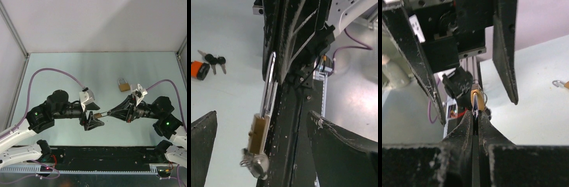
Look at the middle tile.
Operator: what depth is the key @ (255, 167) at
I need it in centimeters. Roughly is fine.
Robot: About 12 centimeters
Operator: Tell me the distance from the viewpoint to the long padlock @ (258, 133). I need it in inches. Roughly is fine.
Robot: About 5 inches
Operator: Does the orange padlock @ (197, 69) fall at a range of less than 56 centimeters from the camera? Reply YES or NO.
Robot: YES
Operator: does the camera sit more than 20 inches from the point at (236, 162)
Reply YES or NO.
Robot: NO
